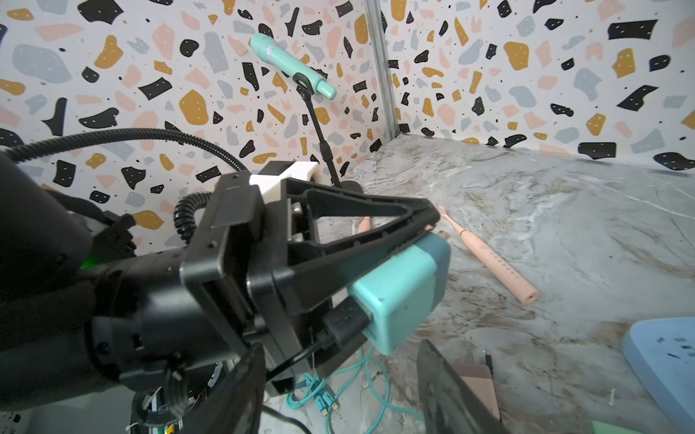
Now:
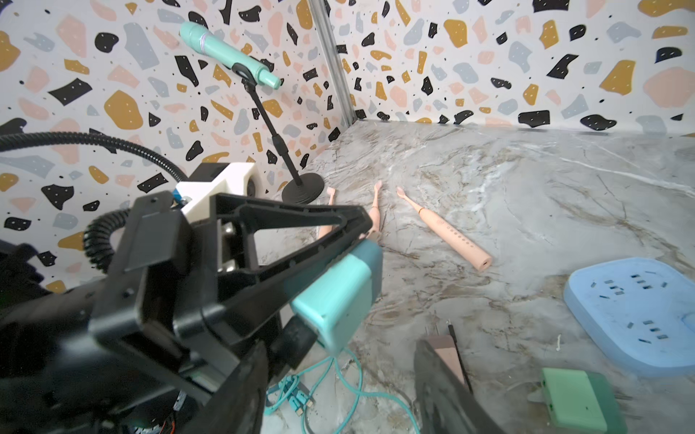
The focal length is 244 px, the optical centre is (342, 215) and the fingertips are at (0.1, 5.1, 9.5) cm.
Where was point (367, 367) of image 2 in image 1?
[395, 381]
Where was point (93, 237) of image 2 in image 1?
[182, 210]
